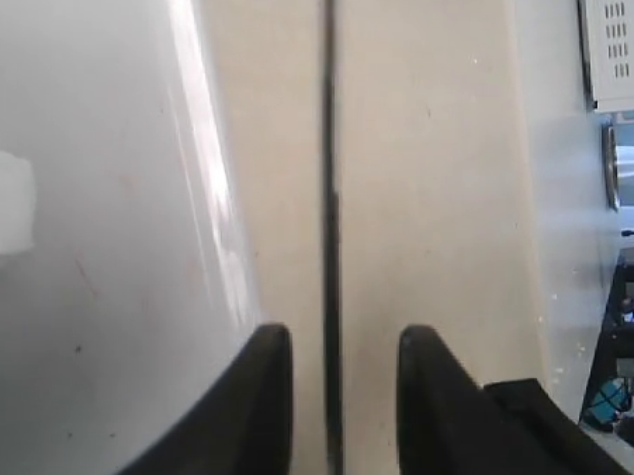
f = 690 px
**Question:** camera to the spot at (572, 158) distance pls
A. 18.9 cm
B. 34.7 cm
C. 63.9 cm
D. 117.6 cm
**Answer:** D

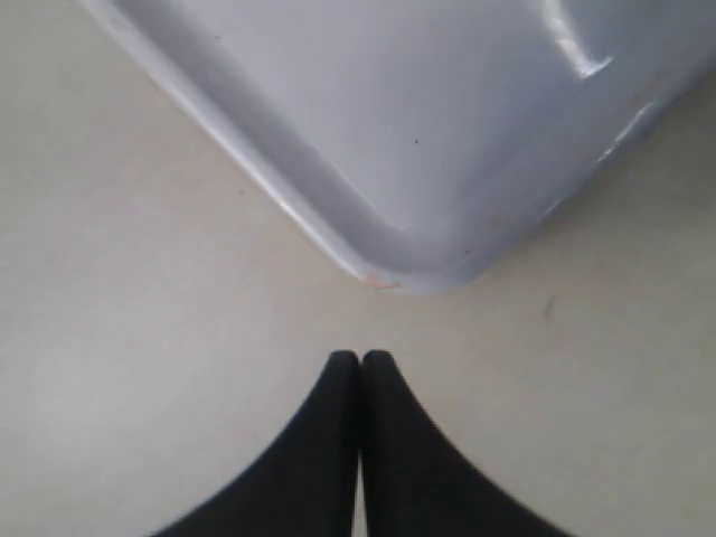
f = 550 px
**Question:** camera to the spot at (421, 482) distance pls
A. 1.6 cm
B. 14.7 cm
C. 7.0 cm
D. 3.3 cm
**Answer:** C

